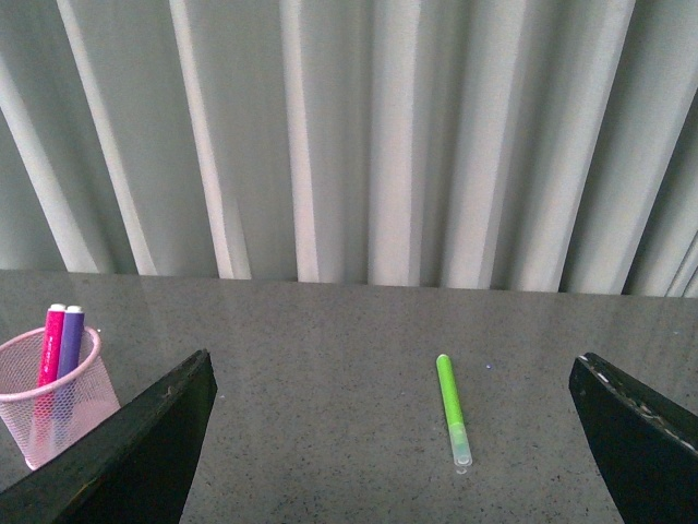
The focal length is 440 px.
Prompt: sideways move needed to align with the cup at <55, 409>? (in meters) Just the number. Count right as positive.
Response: -0.235

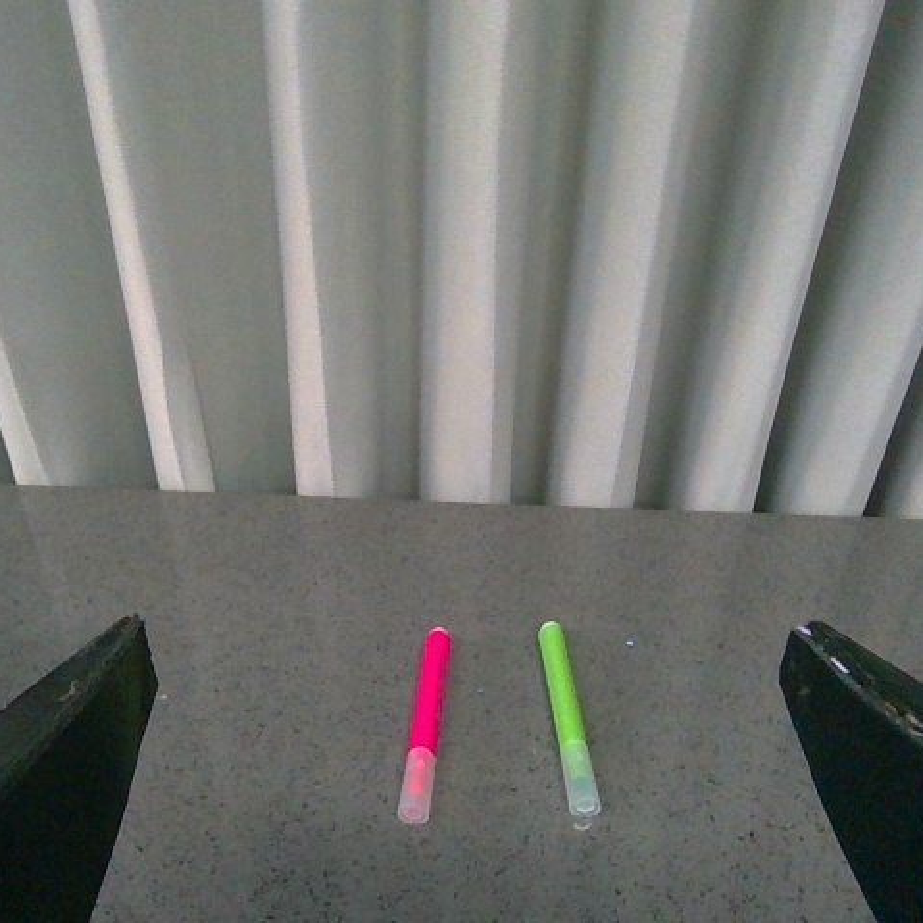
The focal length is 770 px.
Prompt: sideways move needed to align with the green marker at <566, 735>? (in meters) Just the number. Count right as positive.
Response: 0.084

